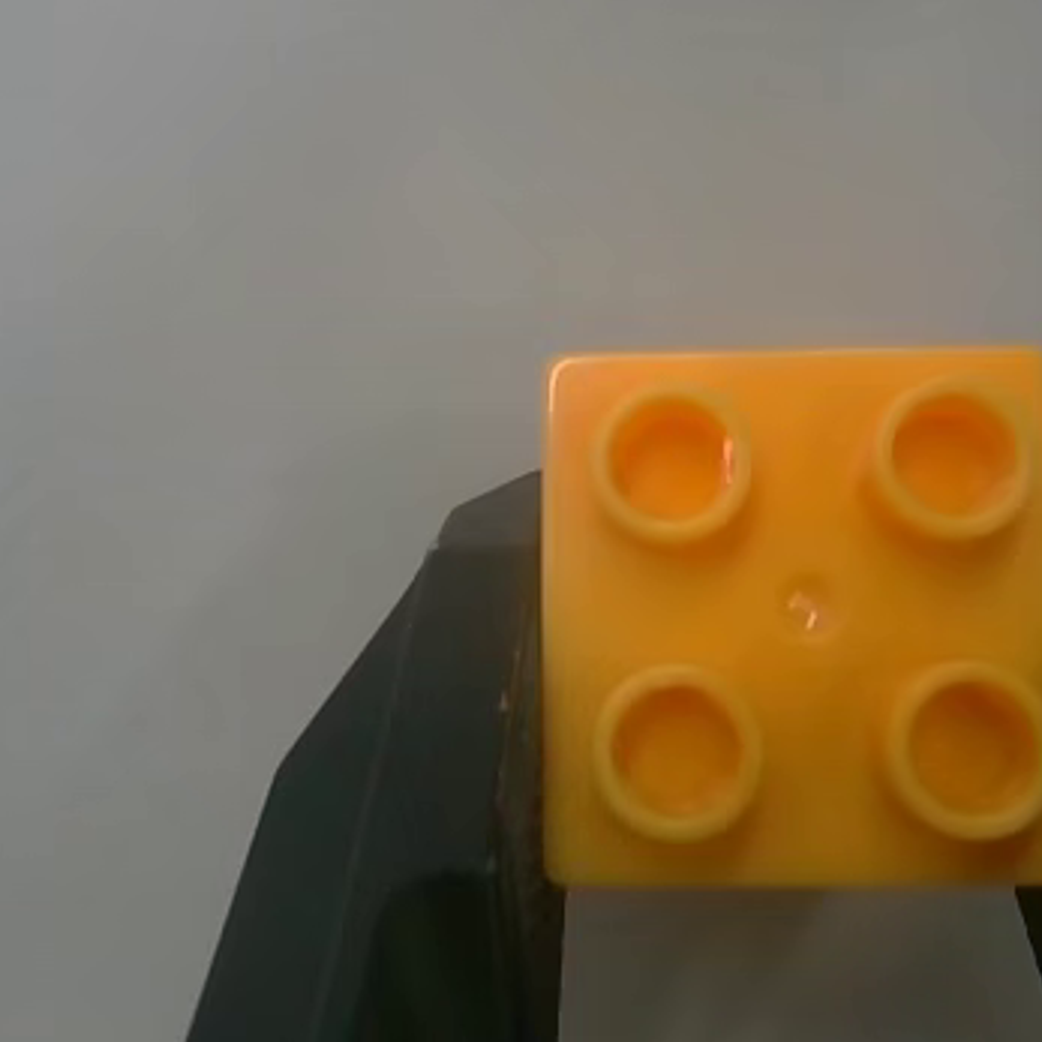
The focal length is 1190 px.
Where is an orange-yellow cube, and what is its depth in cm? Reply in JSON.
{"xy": [815, 623], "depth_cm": 7.3}
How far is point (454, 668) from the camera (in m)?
0.068
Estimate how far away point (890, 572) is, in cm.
7.4
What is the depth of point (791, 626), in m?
0.073
